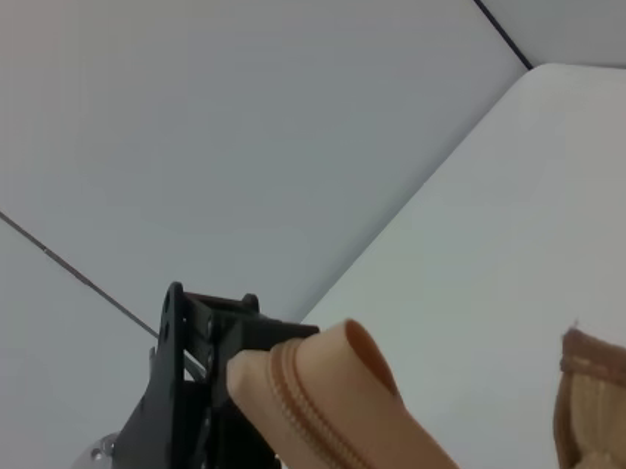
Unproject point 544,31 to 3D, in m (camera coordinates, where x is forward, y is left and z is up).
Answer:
(0.759, -0.191, 0.167)

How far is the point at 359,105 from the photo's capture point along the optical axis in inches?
30.95

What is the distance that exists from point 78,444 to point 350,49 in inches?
16.17

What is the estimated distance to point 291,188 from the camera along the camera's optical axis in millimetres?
780

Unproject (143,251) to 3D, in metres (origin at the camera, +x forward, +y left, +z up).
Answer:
(0.746, 0.142, -0.014)

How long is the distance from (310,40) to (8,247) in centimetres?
30.0

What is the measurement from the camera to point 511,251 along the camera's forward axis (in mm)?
647

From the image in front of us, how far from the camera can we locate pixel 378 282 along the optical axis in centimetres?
74.4

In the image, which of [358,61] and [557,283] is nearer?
[557,283]

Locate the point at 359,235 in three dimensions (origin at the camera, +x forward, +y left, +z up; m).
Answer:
(0.809, -0.042, -0.001)

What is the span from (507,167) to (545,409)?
0.258 metres

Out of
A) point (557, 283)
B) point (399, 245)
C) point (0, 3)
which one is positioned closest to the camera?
point (557, 283)

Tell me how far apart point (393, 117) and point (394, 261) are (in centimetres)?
13.6

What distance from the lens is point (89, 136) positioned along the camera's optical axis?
71.1 centimetres

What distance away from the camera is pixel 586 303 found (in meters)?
0.557

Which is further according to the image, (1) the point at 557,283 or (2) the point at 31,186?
(2) the point at 31,186

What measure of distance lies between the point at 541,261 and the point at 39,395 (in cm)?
41.9

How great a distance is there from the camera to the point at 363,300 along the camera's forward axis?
741 mm

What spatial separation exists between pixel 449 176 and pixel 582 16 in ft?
0.543

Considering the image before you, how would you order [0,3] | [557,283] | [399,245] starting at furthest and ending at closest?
[399,245] > [0,3] > [557,283]

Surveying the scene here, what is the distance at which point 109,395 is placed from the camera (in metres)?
0.761

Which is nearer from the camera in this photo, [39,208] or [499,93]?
[39,208]

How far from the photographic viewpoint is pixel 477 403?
22.24 inches
